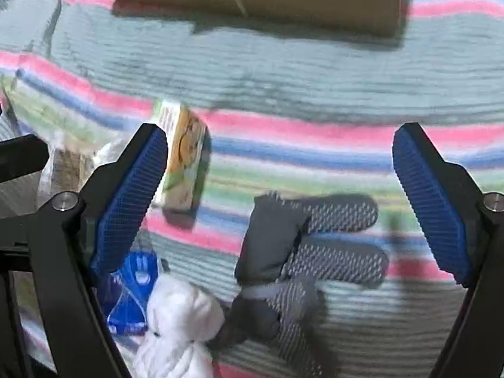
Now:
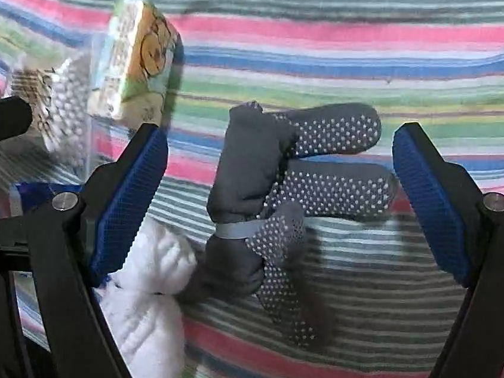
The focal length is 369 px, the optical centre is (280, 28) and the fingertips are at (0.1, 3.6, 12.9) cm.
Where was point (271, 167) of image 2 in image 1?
[288, 242]
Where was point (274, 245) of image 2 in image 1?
[290, 303]
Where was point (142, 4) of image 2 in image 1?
[179, 108]
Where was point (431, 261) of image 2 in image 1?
[416, 315]
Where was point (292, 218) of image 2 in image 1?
[304, 282]
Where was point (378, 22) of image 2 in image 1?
[379, 125]
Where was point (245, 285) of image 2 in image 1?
[265, 334]
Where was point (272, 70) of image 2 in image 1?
[287, 162]
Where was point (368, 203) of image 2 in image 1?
[366, 272]
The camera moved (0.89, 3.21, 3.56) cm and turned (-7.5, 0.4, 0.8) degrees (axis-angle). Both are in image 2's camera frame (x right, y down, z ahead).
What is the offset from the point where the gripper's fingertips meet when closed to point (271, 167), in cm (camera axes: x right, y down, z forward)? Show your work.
Same point in image 1: (288, 242)
Lens distortion: too large to triangulate
Estimated depth ≈ 15.0 cm
Right of the camera ≈ -0.4 cm
Down from the camera ≈ 5.9 cm
Offset = (right, down, depth) − fingertips = (-0.4, 5.9, 15.0) − (0.1, 3.6, 12.9) = (-0.5, 2.3, 2.1) cm
Would closing now pinch that exact spot? no
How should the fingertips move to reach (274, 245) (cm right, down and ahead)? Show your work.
Same point in image 1: (290, 303)
Lens distortion: too large to triangulate
Estimated depth ≈ 13.0 cm
Right of the camera ≈ -0.2 cm
Down from the camera ≈ 8.7 cm
Offset = (right, down, depth) − fingertips = (-0.2, 8.7, 13.0) − (0.1, 3.6, 12.9) = (-0.3, 5.1, 0.1) cm
Would closing now pinch that exact spot? no
